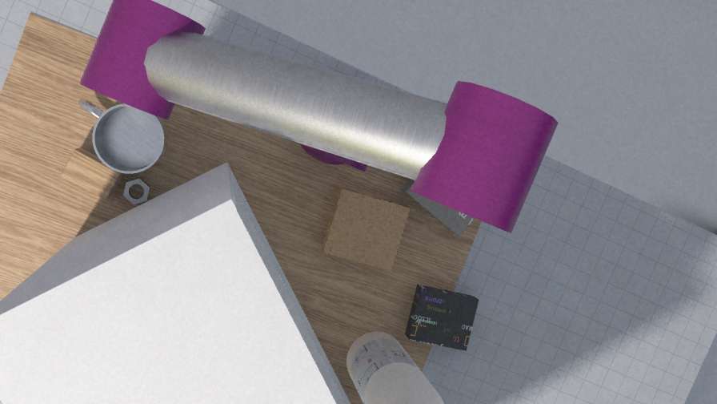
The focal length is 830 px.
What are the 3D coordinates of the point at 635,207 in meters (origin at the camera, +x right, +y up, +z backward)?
(0.427, -0.008, -1.277)

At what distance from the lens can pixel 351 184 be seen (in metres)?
1.199

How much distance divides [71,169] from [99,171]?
0.116 feet

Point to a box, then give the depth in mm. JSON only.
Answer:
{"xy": [441, 317], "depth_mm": 1213}

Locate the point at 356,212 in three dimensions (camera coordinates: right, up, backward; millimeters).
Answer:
(-3, -15, -1179)

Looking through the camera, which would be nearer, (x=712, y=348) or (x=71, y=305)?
(x=71, y=305)

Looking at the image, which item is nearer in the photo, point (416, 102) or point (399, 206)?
point (416, 102)

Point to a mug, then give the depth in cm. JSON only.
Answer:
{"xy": [126, 137], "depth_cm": 113.7}

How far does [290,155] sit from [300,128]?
1.565 feet

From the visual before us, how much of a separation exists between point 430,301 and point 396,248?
9.5 cm

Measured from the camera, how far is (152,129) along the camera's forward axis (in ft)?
3.746

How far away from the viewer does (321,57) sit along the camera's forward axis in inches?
46.25

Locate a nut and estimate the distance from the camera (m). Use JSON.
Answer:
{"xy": [128, 191], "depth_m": 1.133}

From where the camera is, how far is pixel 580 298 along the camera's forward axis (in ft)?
4.193

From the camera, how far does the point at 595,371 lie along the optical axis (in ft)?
4.249

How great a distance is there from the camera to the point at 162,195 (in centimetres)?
111.1

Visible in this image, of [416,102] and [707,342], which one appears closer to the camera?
[416,102]

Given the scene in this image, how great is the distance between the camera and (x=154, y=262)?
0.663 metres

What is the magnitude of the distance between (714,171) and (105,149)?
1.605 m

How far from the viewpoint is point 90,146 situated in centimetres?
113.5
